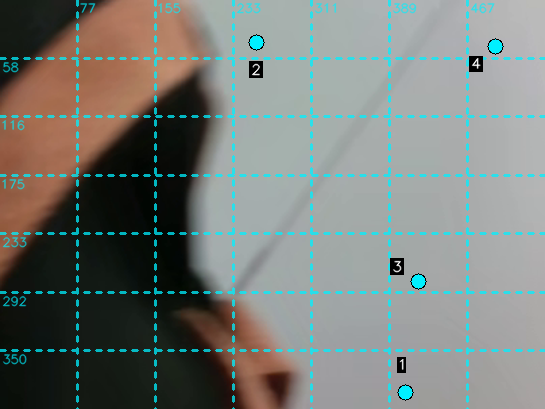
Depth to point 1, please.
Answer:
Approximately 0.55 metres
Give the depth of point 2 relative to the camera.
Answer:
Approximately 0.69 metres
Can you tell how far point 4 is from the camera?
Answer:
Approximately 0.63 metres
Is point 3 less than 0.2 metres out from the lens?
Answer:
Nope
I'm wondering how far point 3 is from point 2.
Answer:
Approximately 0.25 metres
